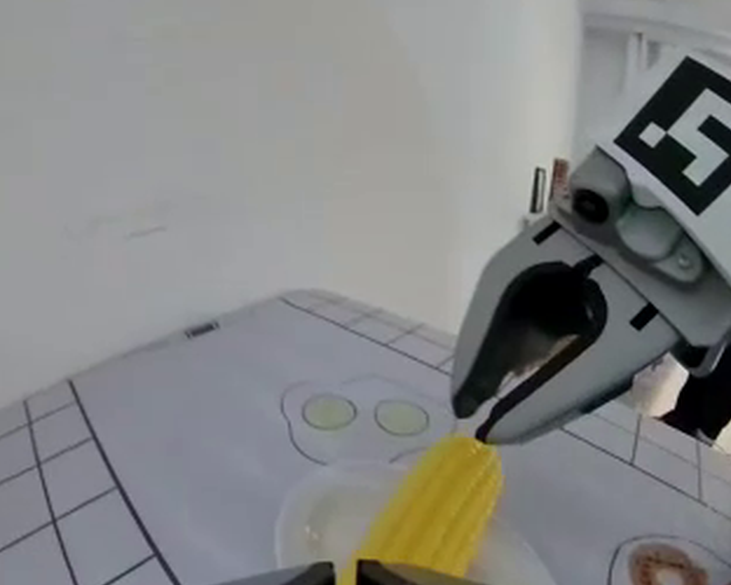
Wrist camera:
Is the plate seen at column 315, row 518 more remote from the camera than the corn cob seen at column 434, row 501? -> Yes
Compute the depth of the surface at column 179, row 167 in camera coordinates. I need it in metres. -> Around 0.368m
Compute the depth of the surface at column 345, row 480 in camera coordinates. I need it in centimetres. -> Around 20.0cm
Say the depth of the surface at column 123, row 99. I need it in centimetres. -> Around 30.4cm
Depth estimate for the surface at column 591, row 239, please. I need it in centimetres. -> Around 15.9cm
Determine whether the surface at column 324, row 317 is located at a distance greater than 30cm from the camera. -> Yes
